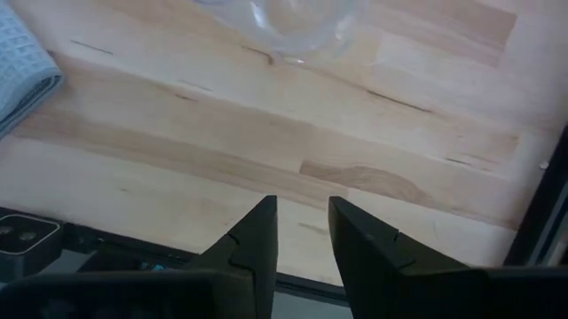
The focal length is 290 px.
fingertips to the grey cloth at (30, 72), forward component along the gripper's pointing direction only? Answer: 0.118 metres.
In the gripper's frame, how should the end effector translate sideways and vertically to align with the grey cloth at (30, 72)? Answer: Left by 0.192 metres and up by 0.041 metres.
